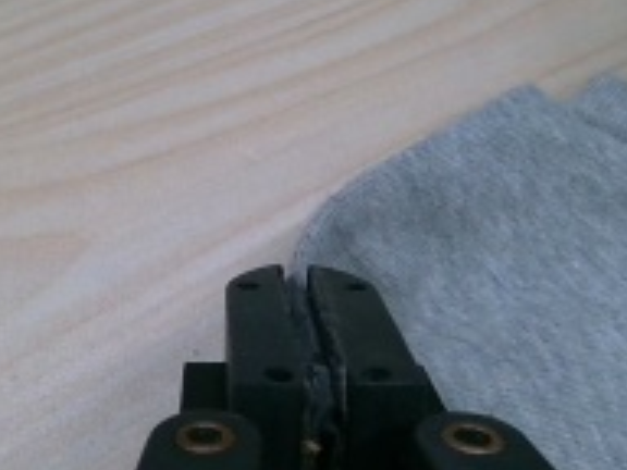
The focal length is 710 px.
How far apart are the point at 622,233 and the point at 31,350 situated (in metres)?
0.112

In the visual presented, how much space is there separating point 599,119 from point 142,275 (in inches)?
4.26

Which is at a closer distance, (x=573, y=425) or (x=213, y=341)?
(x=573, y=425)

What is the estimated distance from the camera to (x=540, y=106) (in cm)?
16.8

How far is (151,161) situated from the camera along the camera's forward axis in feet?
0.492

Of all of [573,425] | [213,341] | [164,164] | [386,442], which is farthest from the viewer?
[164,164]

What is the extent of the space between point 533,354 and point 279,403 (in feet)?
0.186

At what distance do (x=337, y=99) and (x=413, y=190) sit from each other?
0.040 m

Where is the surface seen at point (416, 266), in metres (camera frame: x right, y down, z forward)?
(0.018, 0.006, 0.130)

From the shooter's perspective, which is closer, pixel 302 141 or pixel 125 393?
pixel 125 393

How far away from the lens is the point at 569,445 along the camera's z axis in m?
0.105

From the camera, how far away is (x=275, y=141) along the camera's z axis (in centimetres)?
15.7

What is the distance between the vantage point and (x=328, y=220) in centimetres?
13.2

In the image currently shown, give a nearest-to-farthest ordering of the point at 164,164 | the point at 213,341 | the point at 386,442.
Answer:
the point at 386,442 < the point at 213,341 < the point at 164,164

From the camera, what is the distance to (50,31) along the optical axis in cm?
16.9

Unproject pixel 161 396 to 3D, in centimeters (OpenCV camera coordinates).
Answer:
(-2.7, 2.8, 12.0)

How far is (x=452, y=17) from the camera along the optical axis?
0.189 m

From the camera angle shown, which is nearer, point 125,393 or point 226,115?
point 125,393

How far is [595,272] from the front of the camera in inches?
5.26

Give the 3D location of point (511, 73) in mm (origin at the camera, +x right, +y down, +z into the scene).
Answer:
(47, -38, 179)

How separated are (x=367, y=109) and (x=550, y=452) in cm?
8.9

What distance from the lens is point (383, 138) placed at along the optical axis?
16.2cm
